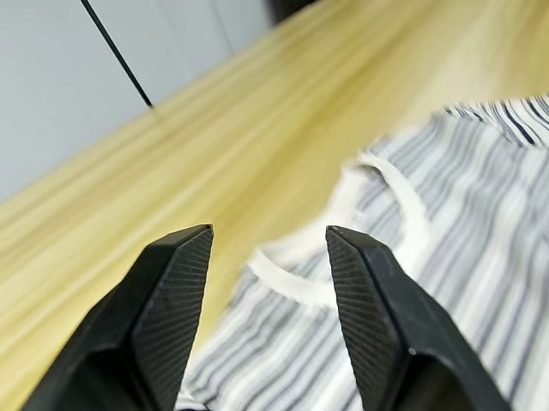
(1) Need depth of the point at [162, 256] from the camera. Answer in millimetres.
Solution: ~69 mm
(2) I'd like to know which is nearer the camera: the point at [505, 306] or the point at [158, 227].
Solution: the point at [505, 306]
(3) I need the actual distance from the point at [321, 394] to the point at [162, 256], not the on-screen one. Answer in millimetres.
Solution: ~116 mm
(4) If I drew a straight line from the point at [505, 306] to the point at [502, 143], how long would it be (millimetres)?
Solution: ~154 mm
